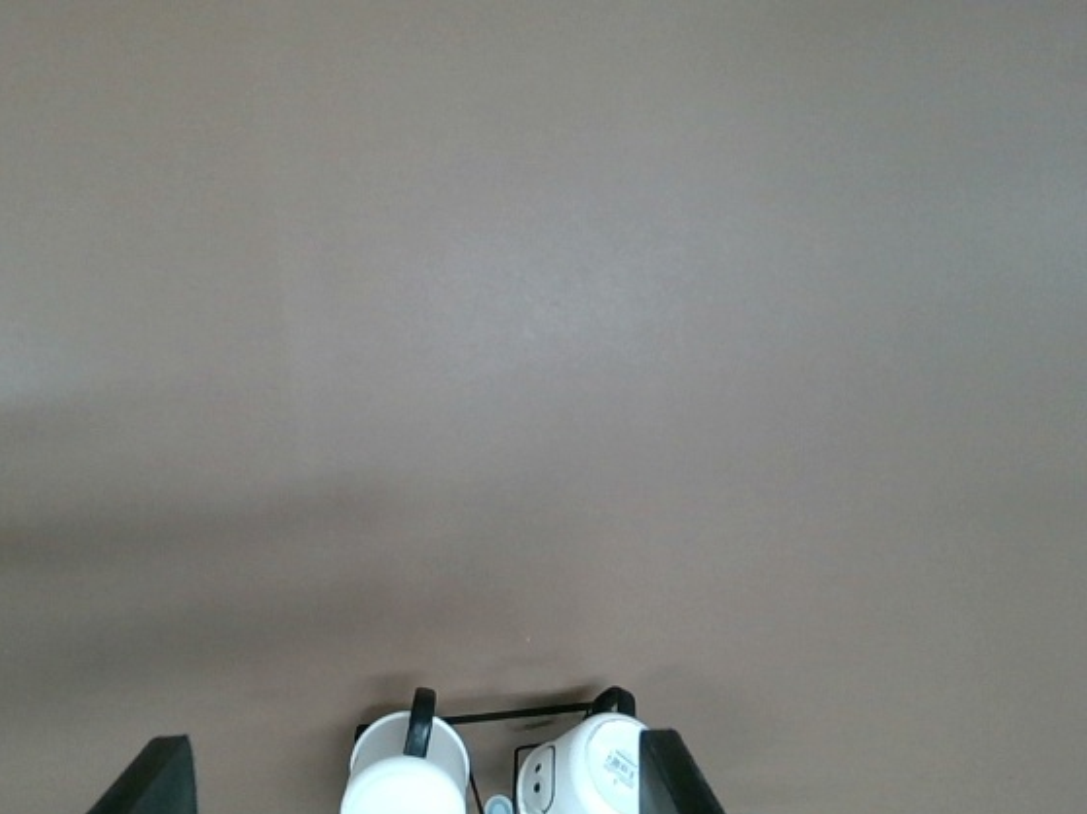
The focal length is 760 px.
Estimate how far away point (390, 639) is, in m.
0.65
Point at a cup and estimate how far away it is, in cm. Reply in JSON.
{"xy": [406, 807], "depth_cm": 51.0}
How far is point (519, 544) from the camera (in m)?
0.65
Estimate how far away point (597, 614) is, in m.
0.66
